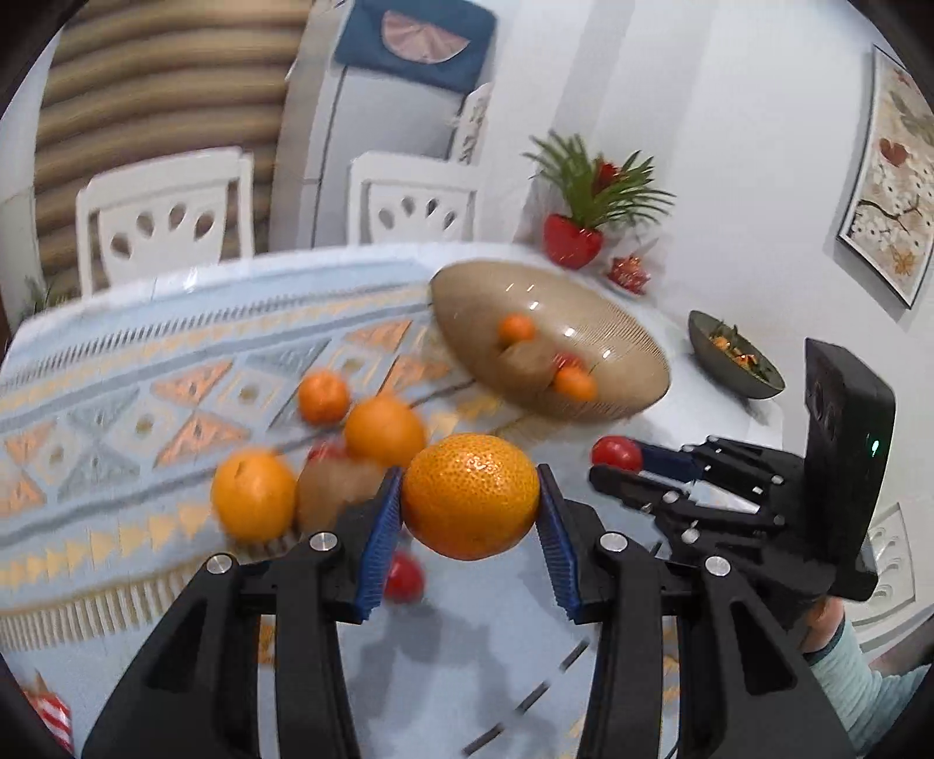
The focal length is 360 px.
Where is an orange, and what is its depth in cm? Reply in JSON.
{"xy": [468, 488], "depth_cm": 9.7}
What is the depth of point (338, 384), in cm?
26.2
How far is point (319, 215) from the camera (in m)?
1.038
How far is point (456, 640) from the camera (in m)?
0.169
